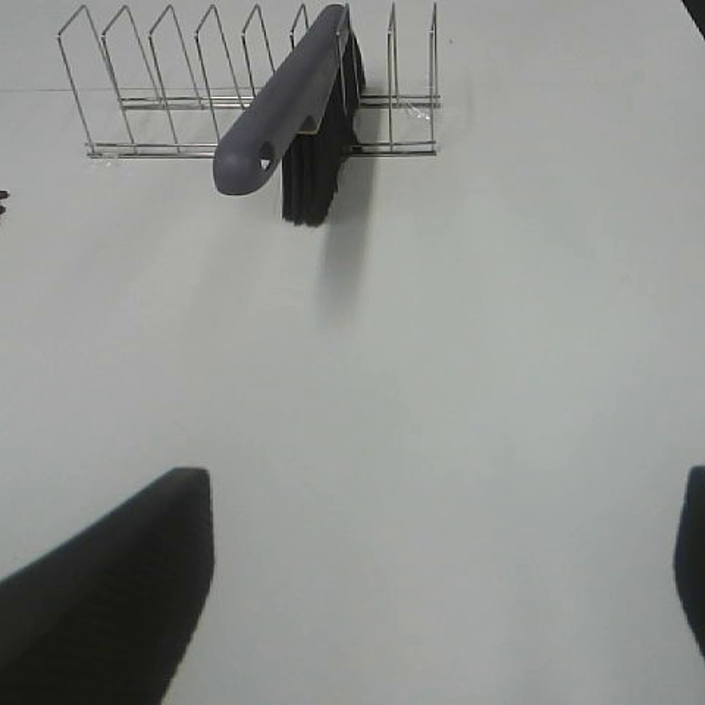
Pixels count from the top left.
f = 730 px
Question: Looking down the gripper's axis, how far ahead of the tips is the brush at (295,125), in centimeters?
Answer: 33.8 cm

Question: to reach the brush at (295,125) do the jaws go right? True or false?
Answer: false

